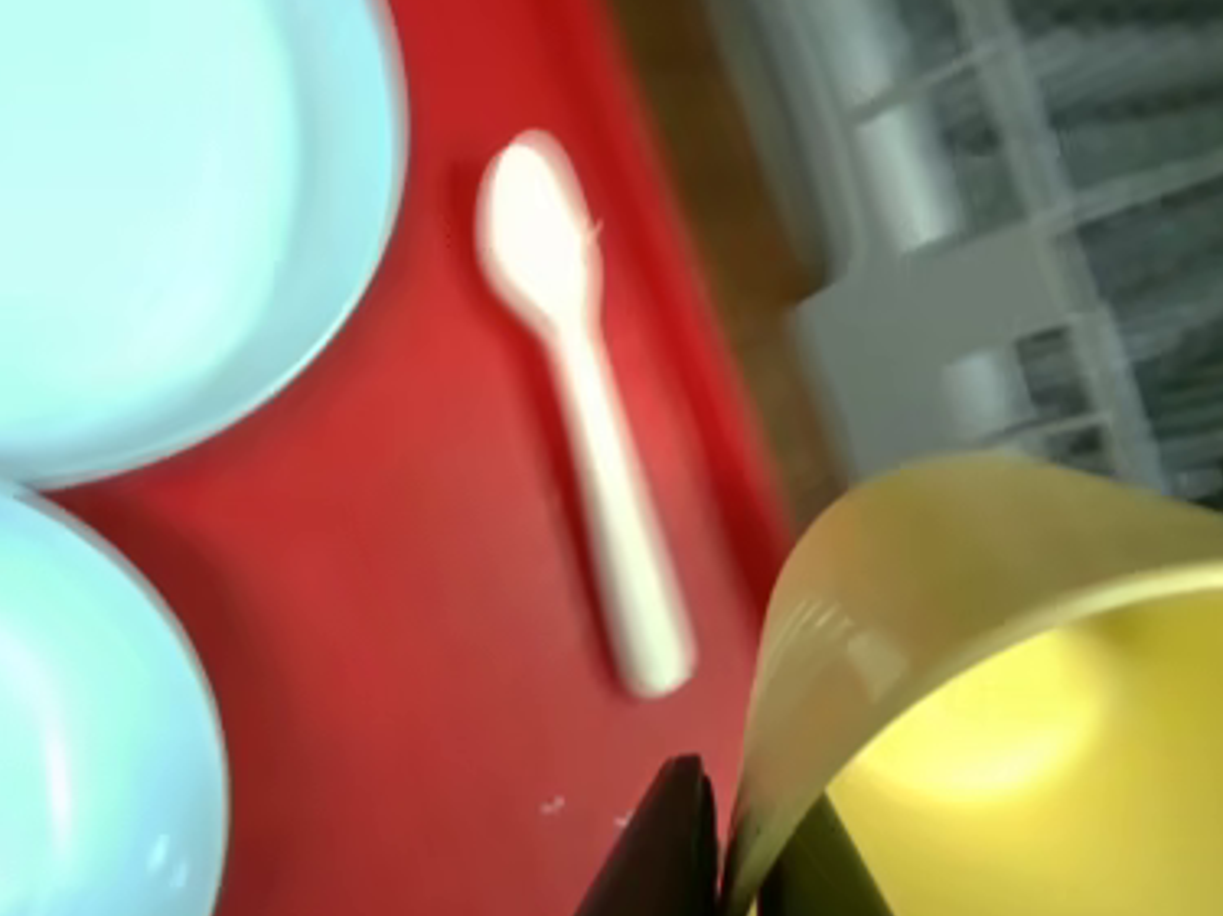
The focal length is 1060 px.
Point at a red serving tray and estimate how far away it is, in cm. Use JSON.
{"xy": [357, 542], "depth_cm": 25.1}
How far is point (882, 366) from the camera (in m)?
0.363
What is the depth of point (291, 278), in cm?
24.4
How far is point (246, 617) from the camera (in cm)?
23.1
